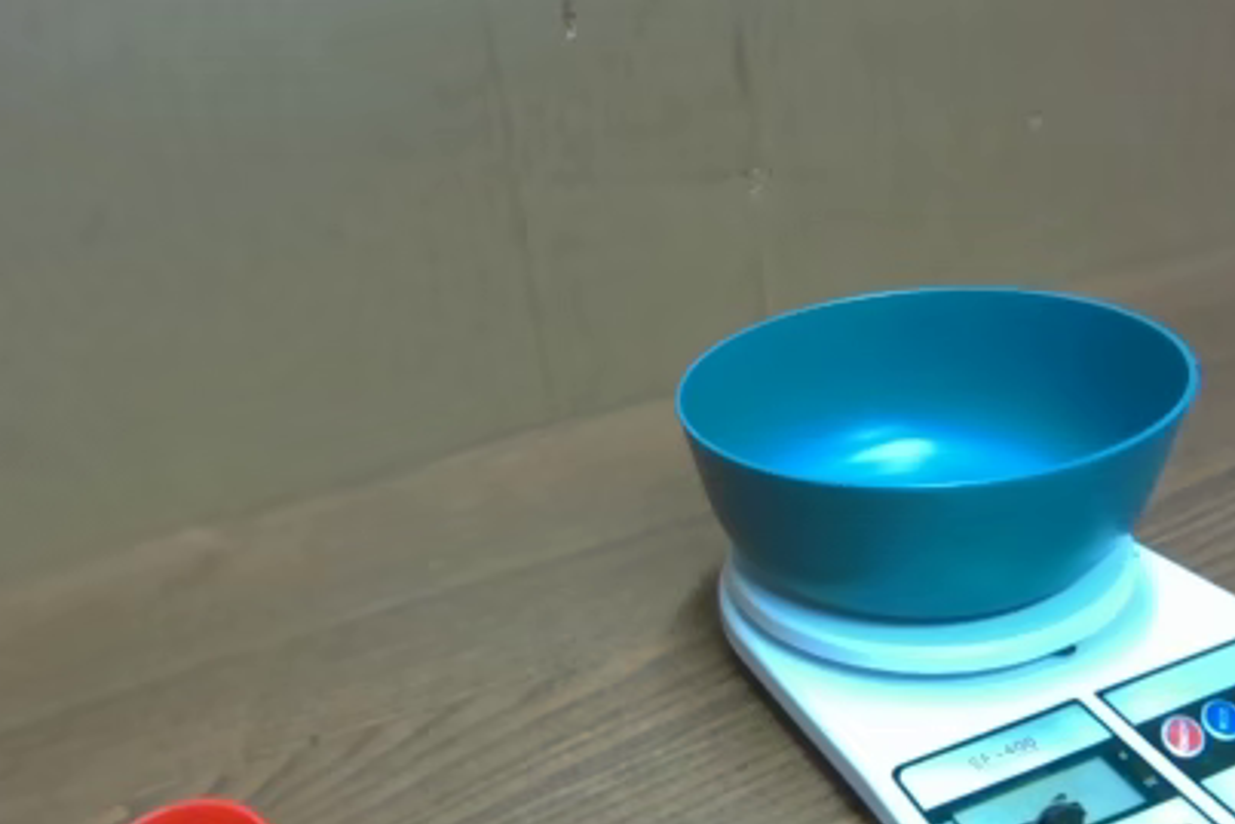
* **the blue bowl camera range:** 0.415 metres
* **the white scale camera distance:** 0.304 metres
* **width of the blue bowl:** 0.137 metres
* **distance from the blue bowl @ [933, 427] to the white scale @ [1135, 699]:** 0.149 metres
